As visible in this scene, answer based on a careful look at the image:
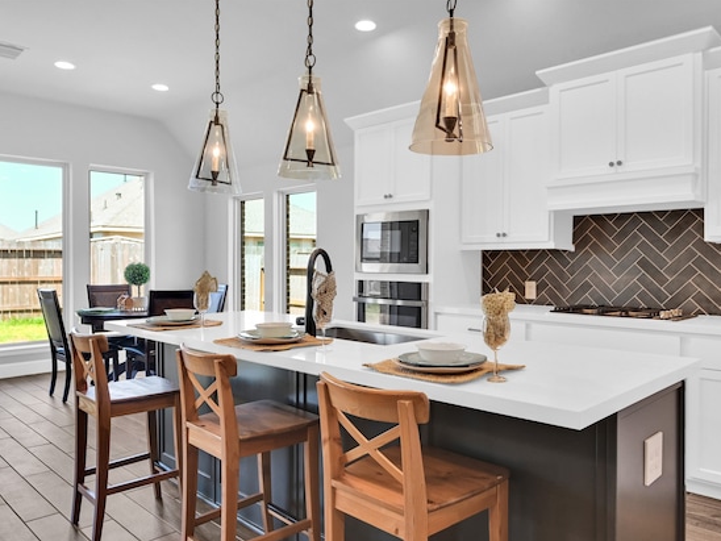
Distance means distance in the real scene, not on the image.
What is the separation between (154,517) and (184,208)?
5.15 meters

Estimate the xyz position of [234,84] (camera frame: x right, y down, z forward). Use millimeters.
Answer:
(-1195, -1769, 5494)

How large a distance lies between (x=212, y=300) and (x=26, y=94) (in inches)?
114

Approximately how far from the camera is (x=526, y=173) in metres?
3.97

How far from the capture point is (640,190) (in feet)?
10.8

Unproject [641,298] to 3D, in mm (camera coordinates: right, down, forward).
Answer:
(1872, 184, 3743)

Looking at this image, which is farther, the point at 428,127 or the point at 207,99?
the point at 207,99

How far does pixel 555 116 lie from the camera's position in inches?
142

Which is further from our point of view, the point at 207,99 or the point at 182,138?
the point at 182,138

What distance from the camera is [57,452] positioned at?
12.4ft

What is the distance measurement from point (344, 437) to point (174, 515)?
117cm

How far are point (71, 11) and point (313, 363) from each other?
3.50 meters

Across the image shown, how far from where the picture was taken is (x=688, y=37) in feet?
9.66

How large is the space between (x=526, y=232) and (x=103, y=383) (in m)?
2.83

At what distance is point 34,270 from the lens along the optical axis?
635cm

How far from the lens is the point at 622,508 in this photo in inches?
59.2

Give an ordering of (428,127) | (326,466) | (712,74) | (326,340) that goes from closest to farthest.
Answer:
(326,466) → (428,127) → (326,340) → (712,74)

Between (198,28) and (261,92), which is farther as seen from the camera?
(261,92)

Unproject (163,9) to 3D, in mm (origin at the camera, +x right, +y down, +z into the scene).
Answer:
(-1332, -1768, 3929)

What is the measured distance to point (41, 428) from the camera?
14.1ft

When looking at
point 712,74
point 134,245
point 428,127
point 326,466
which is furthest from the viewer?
point 134,245

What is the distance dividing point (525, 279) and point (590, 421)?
127 inches

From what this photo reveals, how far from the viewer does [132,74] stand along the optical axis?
5348 mm
